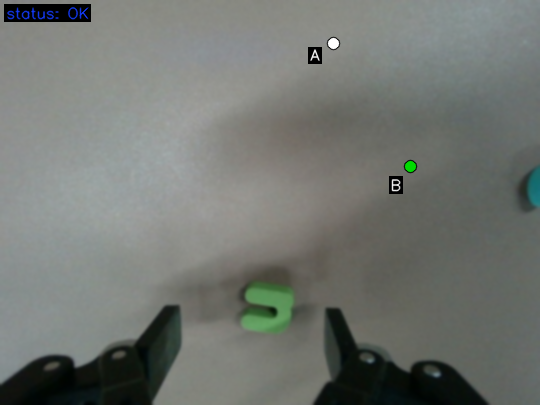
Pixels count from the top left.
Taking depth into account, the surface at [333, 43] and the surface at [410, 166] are seven centimetres apart.
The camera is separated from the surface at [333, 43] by fourteen centimetres.
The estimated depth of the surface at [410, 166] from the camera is fifteen centimetres.
